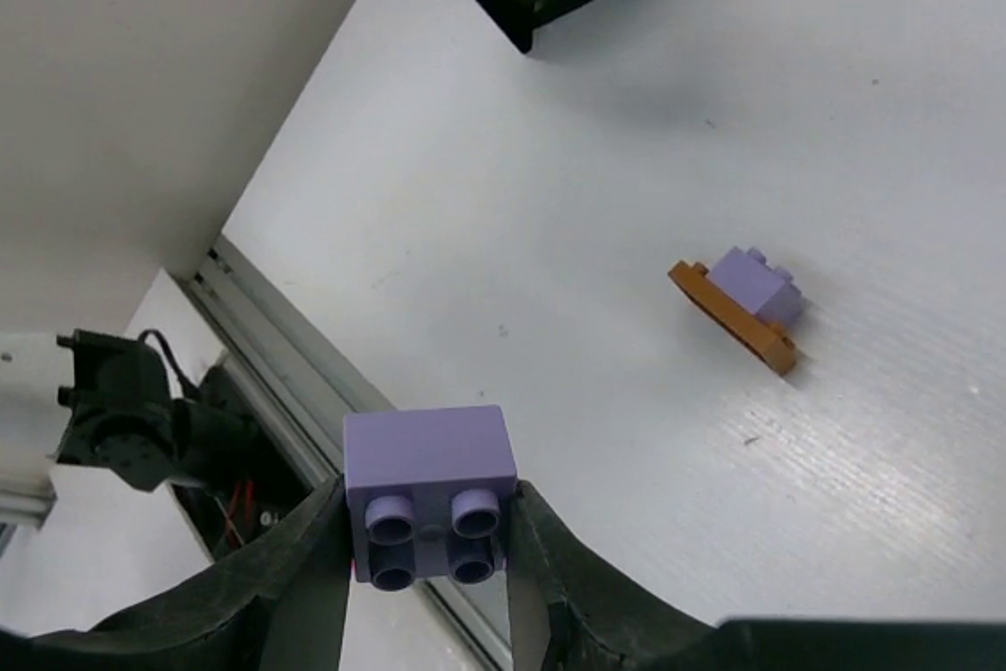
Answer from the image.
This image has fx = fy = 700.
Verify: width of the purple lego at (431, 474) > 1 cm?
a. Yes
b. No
a.
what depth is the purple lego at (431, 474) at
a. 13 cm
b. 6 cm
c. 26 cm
a.
